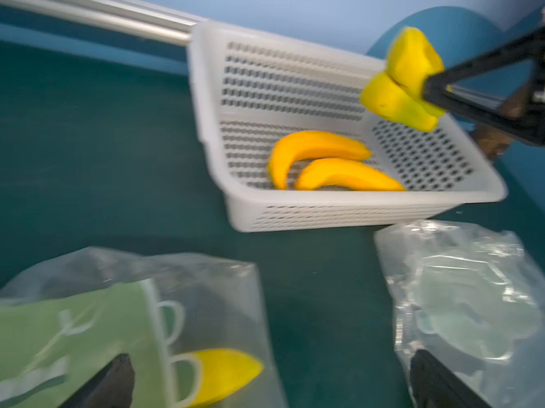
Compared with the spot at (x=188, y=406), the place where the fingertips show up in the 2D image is higher.
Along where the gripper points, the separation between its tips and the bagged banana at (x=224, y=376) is 5 cm.
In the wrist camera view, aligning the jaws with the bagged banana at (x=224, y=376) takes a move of 3 cm left and 10 cm down.
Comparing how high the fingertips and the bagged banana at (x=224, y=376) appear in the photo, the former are higher.
